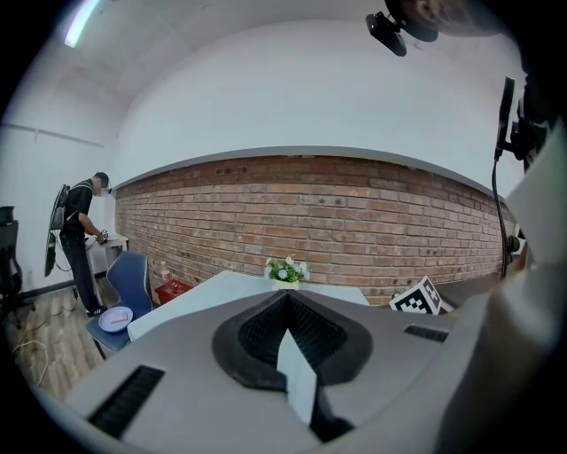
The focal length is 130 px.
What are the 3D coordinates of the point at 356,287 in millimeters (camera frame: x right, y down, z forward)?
(397, 341, 637)

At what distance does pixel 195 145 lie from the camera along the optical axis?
63.9 cm

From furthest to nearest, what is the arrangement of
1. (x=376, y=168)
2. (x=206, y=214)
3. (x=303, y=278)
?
(x=206, y=214) → (x=376, y=168) → (x=303, y=278)

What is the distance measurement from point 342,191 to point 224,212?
26.56 inches

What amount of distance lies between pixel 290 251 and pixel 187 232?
0.75 meters

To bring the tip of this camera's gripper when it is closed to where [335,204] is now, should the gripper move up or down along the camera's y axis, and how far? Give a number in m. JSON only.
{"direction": "up", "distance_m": 0.159}

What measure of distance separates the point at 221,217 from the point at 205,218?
0.408 feet

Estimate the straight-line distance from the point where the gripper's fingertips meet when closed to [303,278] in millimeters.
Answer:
473

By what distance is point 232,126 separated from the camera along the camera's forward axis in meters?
0.59

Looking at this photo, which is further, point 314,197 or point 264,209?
point 264,209

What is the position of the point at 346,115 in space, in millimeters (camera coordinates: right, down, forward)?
(290, -505, 479)

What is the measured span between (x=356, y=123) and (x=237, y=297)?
0.94 meters

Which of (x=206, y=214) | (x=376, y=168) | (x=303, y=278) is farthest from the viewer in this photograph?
(x=206, y=214)

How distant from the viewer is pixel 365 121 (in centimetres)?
46.4

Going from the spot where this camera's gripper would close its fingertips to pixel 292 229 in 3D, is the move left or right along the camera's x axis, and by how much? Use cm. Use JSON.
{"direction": "right", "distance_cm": 4.0}

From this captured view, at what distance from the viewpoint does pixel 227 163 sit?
2.468 feet

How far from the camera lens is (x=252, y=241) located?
74.1cm

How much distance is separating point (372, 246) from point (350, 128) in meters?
0.58

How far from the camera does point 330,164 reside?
0.64 meters

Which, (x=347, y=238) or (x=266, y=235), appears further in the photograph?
(x=266, y=235)

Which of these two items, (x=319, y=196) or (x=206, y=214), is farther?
(x=206, y=214)

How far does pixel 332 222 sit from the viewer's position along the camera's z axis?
65.1cm

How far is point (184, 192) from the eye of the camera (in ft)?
2.74

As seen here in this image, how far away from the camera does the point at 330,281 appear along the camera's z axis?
2.178 feet

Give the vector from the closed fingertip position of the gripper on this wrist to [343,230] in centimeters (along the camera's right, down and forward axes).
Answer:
(29.3, -2.9, 53.2)

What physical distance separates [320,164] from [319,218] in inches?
11.13

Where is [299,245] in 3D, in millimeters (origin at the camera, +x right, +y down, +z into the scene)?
(80, 104, 689)
